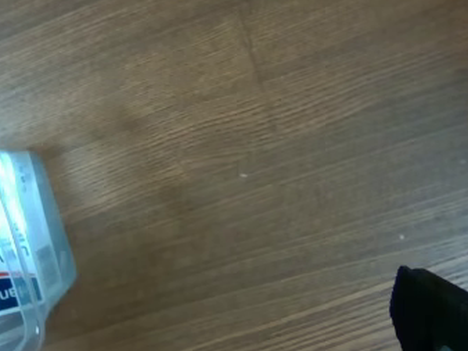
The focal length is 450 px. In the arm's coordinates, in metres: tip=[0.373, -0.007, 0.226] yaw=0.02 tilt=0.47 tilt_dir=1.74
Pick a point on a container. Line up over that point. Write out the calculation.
Container: at (33, 236)
Where the gripper would land: (214, 179)
Offset right in the image ≈ -0.123 m
Offset up in the image ≈ -0.038 m
Image right, in the arm's axes = (cos(yaw), sin(yaw)) = (cos(0.02), sin(0.02)) = (1.000, 0.020)
Image up, in the arm's axes = (-sin(yaw), cos(yaw)) = (-0.020, 1.000)
Move = offset right · image right + offset up · image up = -0.123 · (1.000, 0.020) + (-0.038) · (-0.020, 1.000) = (-0.122, -0.040) m
Goal = tip + move = (0.373, -0.007) + (-0.122, -0.040) = (0.251, -0.047) m
Length of the move = √((-0.122)² + (-0.040)²) = 0.128 m
Lined up already (within 0.02 m)? 0.128 ≥ 0.02, so no
